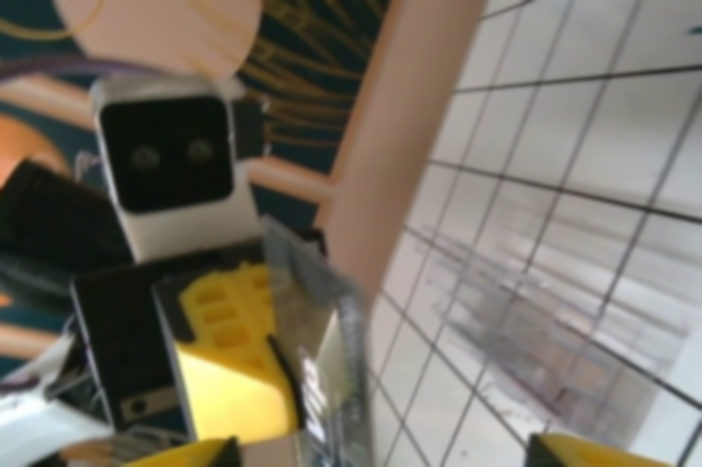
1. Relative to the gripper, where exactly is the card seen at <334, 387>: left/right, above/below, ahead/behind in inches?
Roughly 0.4 inches left, 0.2 inches up and 0.7 inches forward.
